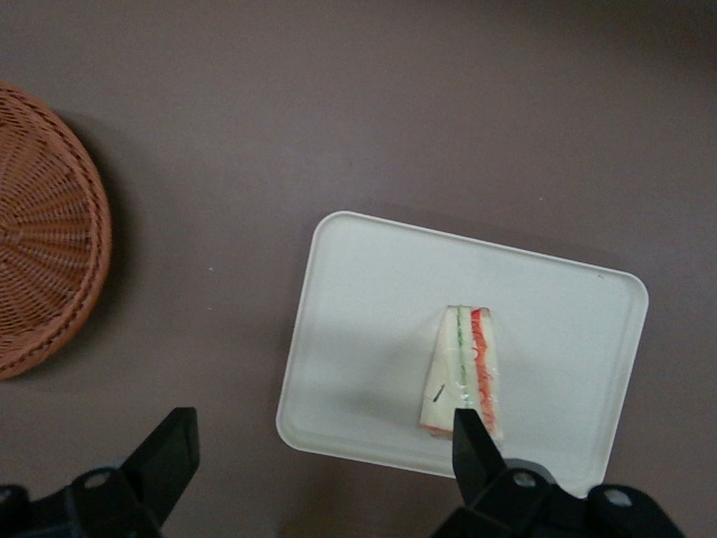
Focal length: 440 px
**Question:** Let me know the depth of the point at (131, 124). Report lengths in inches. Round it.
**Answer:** Roughly 18 in

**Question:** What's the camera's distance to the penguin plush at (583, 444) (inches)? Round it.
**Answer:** Penguin plush not visible

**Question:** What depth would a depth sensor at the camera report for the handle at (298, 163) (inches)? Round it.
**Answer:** Handle not found

